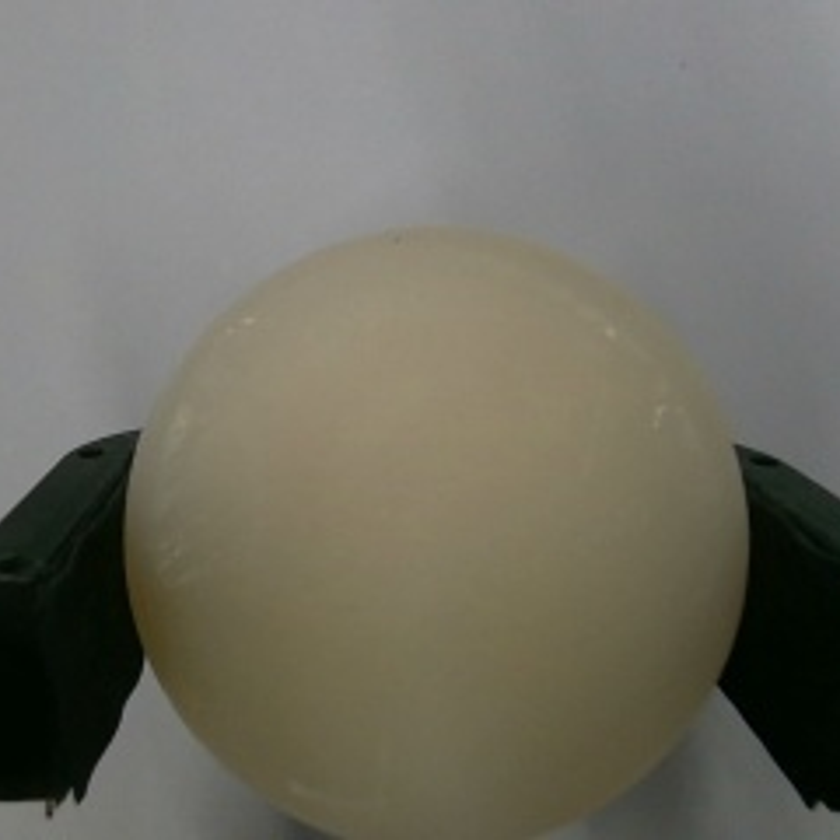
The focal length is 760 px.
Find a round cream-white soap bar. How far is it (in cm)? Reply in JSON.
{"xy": [439, 505], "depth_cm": 7.1}
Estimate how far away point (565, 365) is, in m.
0.073
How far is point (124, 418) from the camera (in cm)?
11.4
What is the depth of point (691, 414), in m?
0.076
